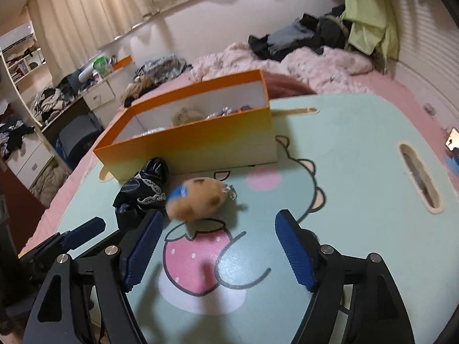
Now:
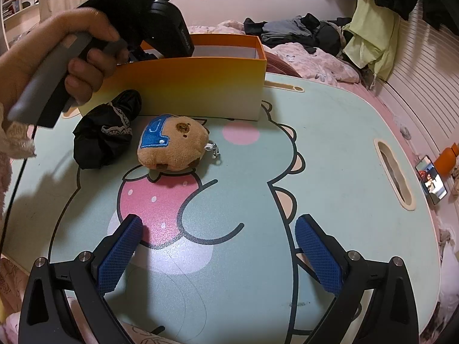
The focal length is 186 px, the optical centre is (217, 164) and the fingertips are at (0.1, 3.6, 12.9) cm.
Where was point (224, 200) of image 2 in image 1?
[252, 248]
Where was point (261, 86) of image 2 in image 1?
[272, 132]
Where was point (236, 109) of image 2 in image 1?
[254, 156]
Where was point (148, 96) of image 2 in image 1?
[172, 159]
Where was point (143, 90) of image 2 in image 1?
[166, 155]
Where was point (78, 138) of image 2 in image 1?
[118, 211]
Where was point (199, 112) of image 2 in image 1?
[222, 165]
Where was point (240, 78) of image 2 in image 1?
[250, 130]
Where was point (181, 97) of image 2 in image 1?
[202, 155]
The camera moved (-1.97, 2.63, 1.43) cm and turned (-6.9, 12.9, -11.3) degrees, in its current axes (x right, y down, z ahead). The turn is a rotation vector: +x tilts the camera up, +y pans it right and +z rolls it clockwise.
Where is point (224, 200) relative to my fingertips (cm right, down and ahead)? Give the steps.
Same point in image 1: (252, 248)
Lens distortion: too large to triangulate
Depth ~ 12.7 cm
Right of the camera = (x - centre x) * depth / focal length = (224 - 217) * 12.7 / 186 = 0.5 cm
Down from the camera = (y - centre y) * depth / focal length = (200 - 164) * 12.7 / 186 = 2.5 cm
From the fingertips = (right, down, depth) - fingertips = (0.5, 2.5, 12.7) - (0.1, 3.6, 12.9) = (0.4, -1.1, -0.2) cm
Between the fingers? maybe
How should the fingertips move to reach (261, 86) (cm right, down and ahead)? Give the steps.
Same point in image 1: (272, 132)
Lens distortion: too large to triangulate
Depth ~ 15.7 cm
Right of the camera ~ 4.0 cm
Down from the camera ~ -7.2 cm
From the fingertips = (right, down, depth) - fingertips = (4.0, -7.2, 15.7) - (0.1, 3.6, 12.9) = (3.9, -10.8, 2.8) cm
Between the fingers? no
